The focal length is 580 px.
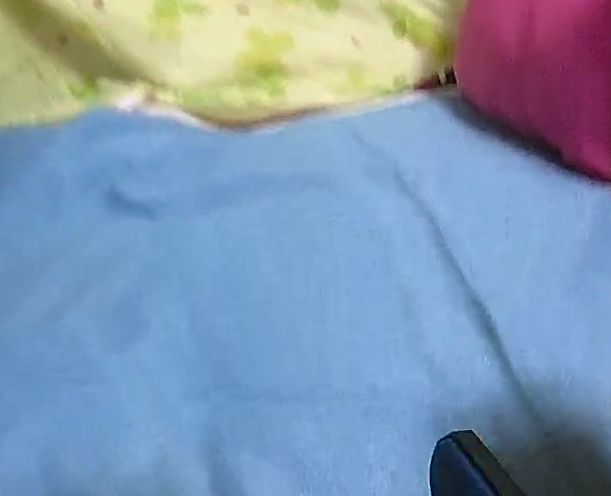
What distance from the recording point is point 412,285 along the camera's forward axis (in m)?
0.448

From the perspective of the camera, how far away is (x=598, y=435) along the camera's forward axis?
1.006ft

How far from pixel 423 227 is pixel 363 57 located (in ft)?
1.619

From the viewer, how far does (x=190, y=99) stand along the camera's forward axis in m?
0.854

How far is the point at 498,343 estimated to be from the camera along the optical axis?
0.380 m

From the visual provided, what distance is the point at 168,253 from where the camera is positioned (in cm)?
54.7

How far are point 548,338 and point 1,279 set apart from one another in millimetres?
522

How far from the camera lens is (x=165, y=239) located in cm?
57.2

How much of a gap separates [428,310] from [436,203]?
0.150 metres

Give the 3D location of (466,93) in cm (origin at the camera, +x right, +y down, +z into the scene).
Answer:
(22.8, -20.8, 75.7)

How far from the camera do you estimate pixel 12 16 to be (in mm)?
929

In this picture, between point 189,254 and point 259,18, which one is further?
point 259,18

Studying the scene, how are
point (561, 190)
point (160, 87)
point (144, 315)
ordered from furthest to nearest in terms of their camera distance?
point (160, 87) > point (561, 190) > point (144, 315)

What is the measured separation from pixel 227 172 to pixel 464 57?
1.172 ft

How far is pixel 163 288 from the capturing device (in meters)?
0.500

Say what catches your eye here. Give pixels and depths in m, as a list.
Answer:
- blue blanket (229, 329): 0.443 m

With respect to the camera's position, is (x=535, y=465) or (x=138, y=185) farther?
(x=138, y=185)

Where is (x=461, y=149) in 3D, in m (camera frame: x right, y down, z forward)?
(0.183, -0.112, 0.647)
